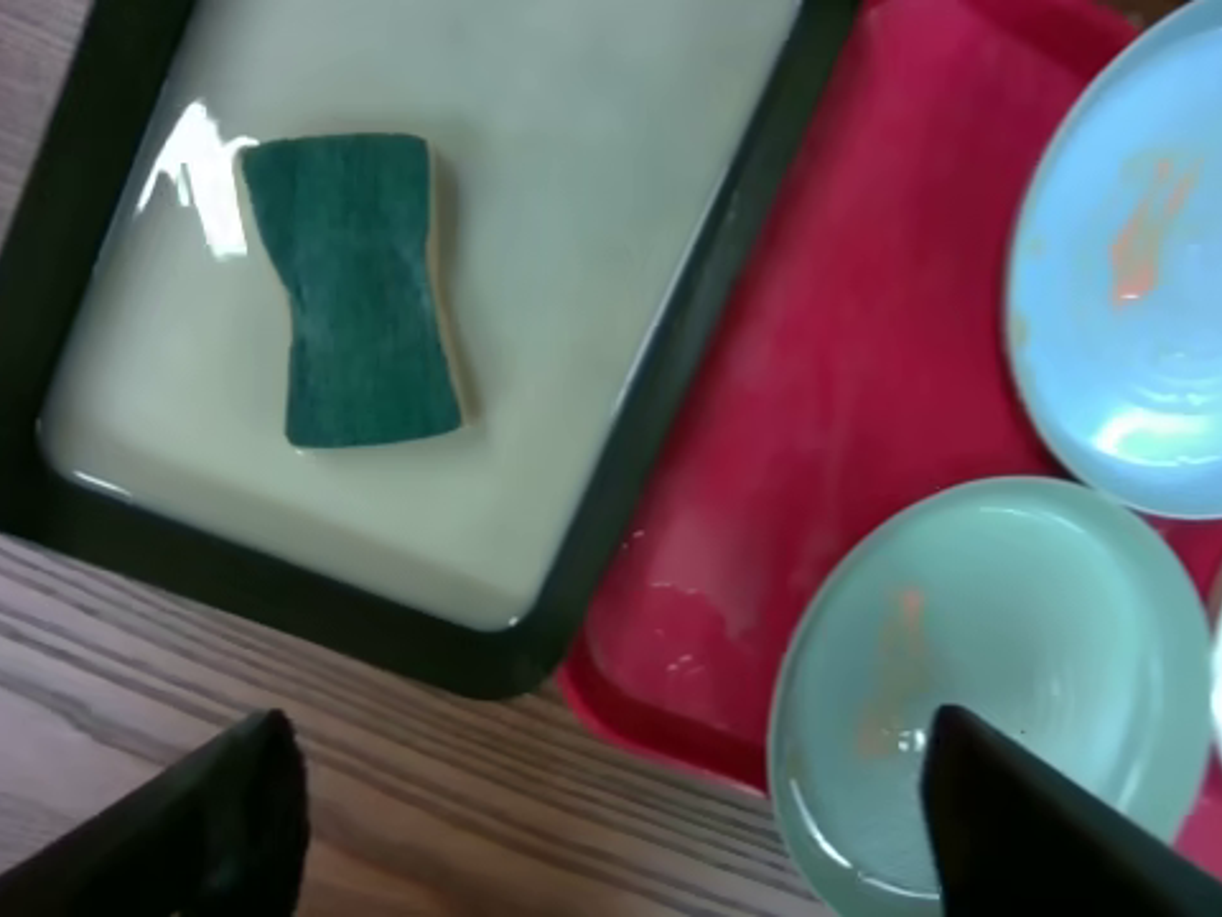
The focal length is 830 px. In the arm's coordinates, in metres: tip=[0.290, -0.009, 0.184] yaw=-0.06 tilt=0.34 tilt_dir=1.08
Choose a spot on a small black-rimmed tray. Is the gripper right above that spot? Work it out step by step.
Small black-rimmed tray: pixel (609, 123)
Going straight down, the gripper lands at: (531, 474)
Gap right in the picture ≈ 0.026 m
Gap up in the picture ≈ 0.117 m
Picture right, in the arm's axes = (cos(yaw), sin(yaw)) = (cos(-0.06), sin(-0.06)) = (0.998, -0.060)
Picture up, in the arm's axes = (-sin(yaw), cos(yaw)) = (0.060, 0.998)
Move = gap right × picture right + gap up × picture up = 0.026 × (0.998, -0.060) + 0.117 × (0.060, 0.998) = (0.033, 0.115) m
Goal = tip + move = (0.290, -0.009) + (0.033, 0.115) = (0.323, 0.106) m
Distance to move = √(0.033² + 0.115²) = 0.120 m
Lined up (within 0.02 m)? 0.120 ≥ 0.02, so no
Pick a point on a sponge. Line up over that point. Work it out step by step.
Sponge: pixel (339, 189)
Going straight down, the gripper lands at: (531, 474)
Gap right in the picture ≈ -0.055 m
Gap up in the picture ≈ 0.089 m
Picture right, in the arm's axes = (cos(yaw), sin(yaw)) = (cos(-0.06), sin(-0.06)) = (0.998, -0.060)
Picture up, in the arm's axes = (-sin(yaw), cos(yaw)) = (0.060, 0.998)
Move = gap right × picture right + gap up × picture up = -0.055 × (0.998, -0.060) + 0.089 × (0.060, 0.998) = (-0.050, 0.092) m
Goal = tip + move = (0.290, -0.009) + (-0.050, 0.092) = (0.240, 0.083) m
Distance to move = √((-0.050)² + 0.092²) = 0.105 m
Lined up to begin with (within 0.02 m)? 0.105 ≥ 0.02, so no
